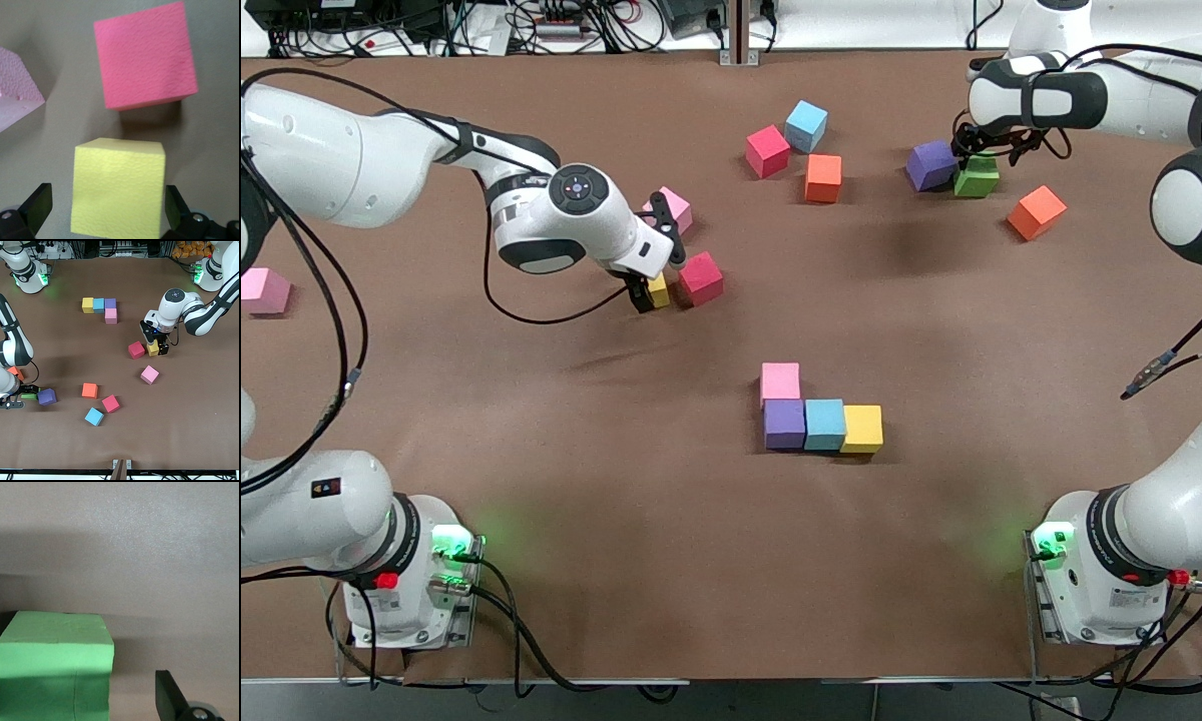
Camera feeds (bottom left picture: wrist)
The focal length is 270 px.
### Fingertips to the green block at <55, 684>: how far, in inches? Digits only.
1.1

